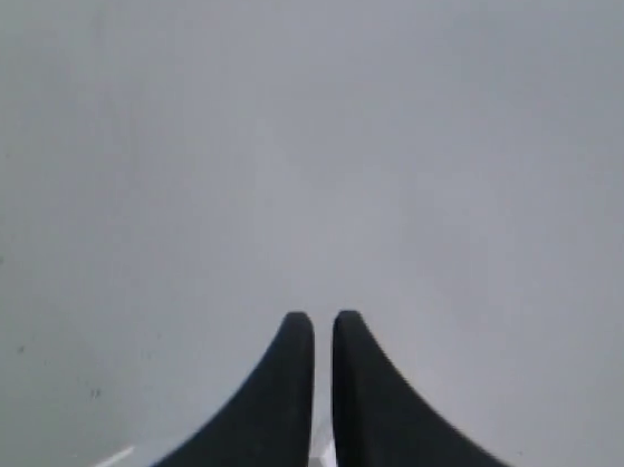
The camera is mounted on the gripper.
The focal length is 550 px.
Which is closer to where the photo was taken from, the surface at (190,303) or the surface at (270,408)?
the surface at (270,408)
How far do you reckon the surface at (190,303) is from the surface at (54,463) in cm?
about 24.6 cm
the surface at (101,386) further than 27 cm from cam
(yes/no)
yes
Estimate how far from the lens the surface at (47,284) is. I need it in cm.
about 61.2 cm
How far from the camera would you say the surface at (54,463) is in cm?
about 65.0 cm
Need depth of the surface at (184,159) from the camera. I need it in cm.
about 58.1 cm
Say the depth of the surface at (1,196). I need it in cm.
about 59.7 cm
